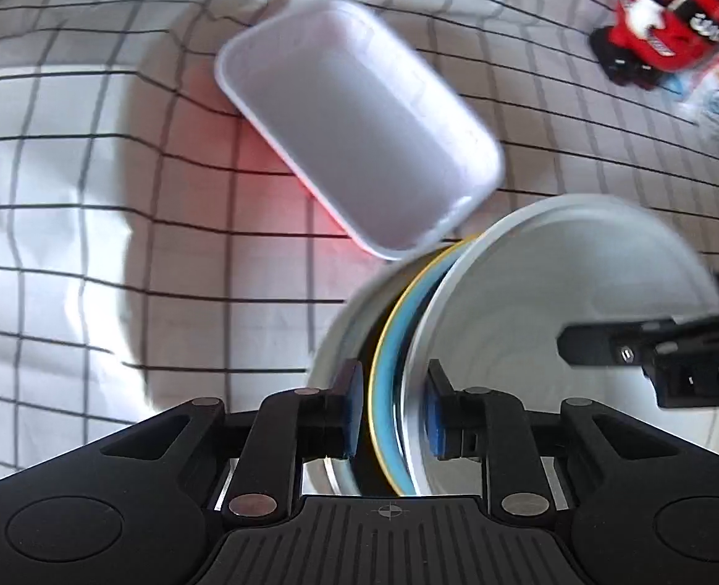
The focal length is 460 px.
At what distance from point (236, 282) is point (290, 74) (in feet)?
0.483

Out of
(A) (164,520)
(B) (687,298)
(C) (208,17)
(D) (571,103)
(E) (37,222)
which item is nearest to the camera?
(A) (164,520)

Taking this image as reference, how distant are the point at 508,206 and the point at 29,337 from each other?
0.326 metres

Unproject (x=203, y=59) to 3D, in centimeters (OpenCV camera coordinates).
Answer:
(-10.3, -14.8, 25.9)

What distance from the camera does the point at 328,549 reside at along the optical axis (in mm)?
54

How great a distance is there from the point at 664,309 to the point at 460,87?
24.6cm

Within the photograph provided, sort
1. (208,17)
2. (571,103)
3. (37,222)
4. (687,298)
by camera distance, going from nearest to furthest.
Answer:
1. (687,298)
2. (37,222)
3. (208,17)
4. (571,103)

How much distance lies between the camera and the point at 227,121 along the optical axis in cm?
27.0

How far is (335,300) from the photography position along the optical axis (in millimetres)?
269

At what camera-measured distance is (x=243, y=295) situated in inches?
10.14

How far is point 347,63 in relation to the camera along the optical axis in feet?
0.991

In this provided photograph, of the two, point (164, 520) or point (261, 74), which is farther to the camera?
point (261, 74)

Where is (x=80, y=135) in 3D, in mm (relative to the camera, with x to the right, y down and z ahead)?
(-154, -82, 208)

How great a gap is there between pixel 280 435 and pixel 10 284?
237 millimetres

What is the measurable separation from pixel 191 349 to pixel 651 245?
0.730 ft

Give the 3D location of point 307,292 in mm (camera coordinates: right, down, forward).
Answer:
(-30, 0, 267)

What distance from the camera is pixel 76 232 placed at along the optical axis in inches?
8.35

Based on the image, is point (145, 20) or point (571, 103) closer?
point (145, 20)

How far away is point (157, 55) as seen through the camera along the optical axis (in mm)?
229

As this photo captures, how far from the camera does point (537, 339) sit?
6.25 inches

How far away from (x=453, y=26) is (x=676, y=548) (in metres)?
0.390

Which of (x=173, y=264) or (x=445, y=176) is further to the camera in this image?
(x=445, y=176)

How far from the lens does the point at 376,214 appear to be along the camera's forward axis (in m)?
0.286
